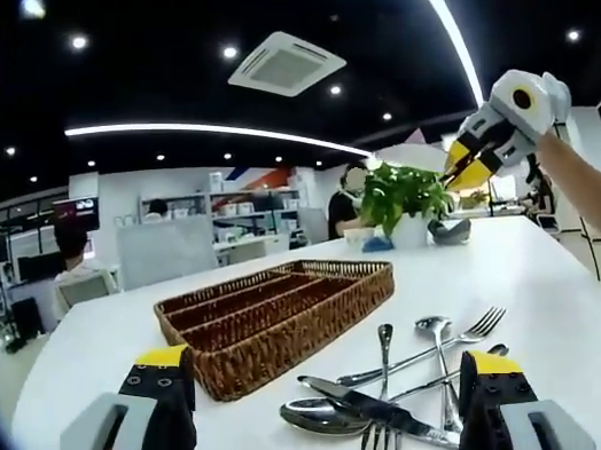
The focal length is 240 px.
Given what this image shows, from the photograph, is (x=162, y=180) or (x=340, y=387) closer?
(x=340, y=387)

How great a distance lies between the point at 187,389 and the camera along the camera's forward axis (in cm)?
7.1

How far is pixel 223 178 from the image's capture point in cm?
532.0

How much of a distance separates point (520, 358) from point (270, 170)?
587.6 cm

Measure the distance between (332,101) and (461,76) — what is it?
202.8cm

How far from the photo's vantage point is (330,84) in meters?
2.89

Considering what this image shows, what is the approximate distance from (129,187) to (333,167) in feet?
15.64

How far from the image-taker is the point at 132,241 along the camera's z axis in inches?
34.20

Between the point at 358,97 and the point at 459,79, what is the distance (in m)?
1.61

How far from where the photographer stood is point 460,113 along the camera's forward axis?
3.41m

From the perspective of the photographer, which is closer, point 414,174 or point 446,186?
point 446,186

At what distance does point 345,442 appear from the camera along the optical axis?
0.11 metres

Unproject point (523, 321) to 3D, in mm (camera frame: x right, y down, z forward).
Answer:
(252, 110, 172)

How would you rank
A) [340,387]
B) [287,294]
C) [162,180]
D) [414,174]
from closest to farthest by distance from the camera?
[340,387] → [287,294] → [414,174] → [162,180]

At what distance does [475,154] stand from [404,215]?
59.8 centimetres

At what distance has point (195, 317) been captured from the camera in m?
0.32

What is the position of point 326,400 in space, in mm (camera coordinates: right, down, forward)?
(15, 132, 147)

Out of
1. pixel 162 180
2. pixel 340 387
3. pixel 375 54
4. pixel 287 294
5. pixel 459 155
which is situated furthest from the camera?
pixel 162 180

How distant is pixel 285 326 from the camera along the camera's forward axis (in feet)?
0.73

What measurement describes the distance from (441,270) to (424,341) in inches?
11.64

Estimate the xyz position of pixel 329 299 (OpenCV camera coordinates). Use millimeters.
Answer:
(33, 87, 272)

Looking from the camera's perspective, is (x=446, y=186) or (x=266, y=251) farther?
(x=266, y=251)

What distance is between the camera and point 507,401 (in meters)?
0.04
